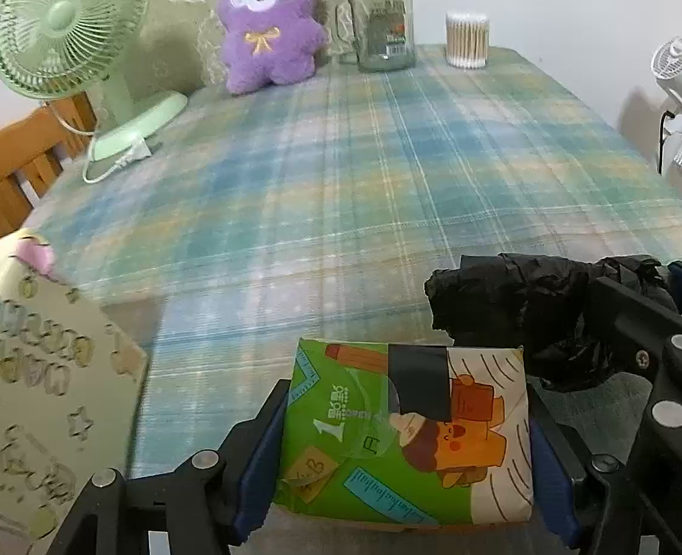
Measured from the camera, the point at [498, 55] is 17 inches away.
Judging by eye, the point at [374, 378] is 4 inches from the camera.
Taking depth into account, the point at [498, 55] and the green tissue pack at [406, 439] are 21 inches apart.
A string stretched from the point at [623, 145] to the point at [499, 136] would measure 5 inches.
Depth-wise, of the point at [461, 553] and the point at [499, 136], the nearer is the point at [461, 553].
Along the optical axis, the point at [623, 145] is offset behind the point at [426, 434] by 6 inches.
